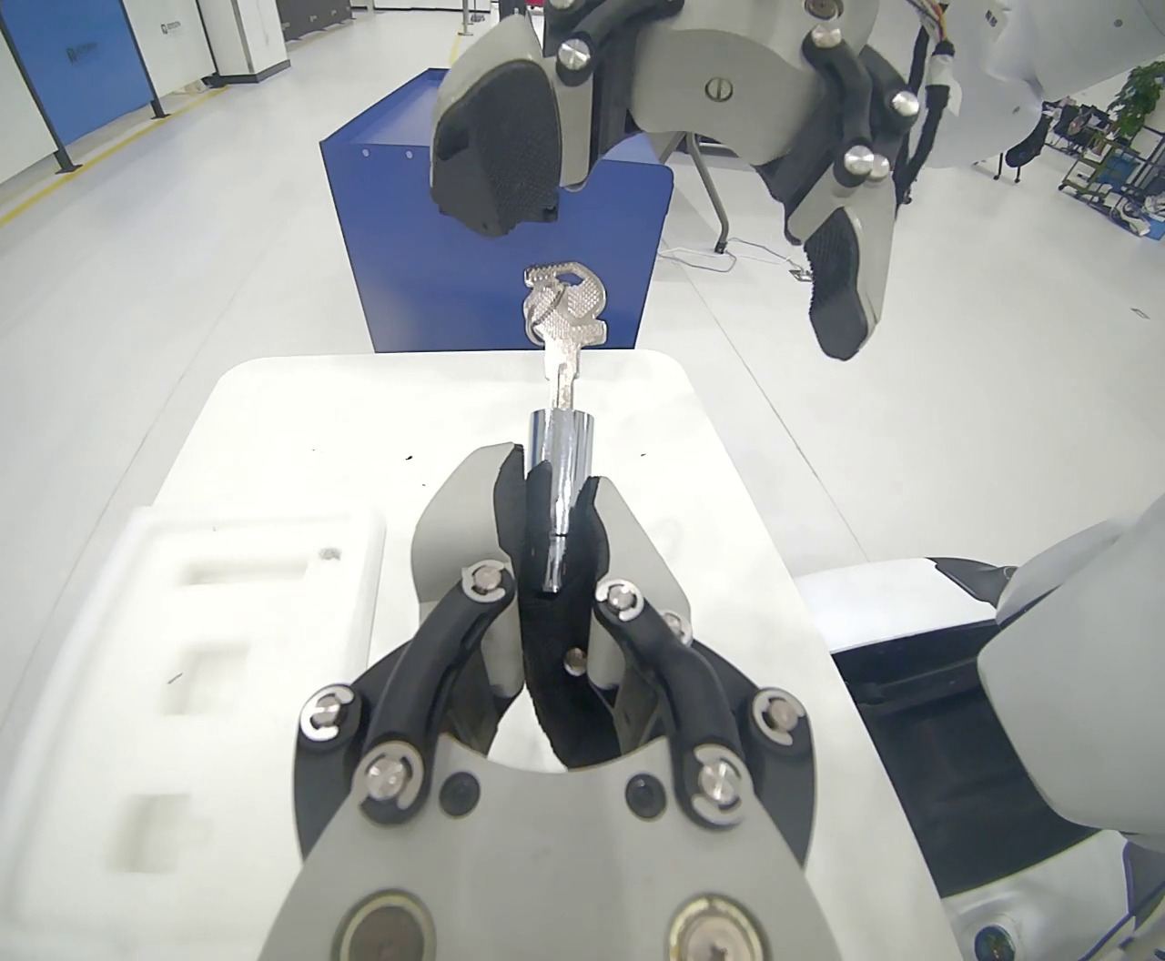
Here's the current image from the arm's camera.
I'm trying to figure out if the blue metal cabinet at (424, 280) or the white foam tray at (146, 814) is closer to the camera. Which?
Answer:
The white foam tray
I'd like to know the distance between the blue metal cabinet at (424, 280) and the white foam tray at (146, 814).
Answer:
0.596 meters
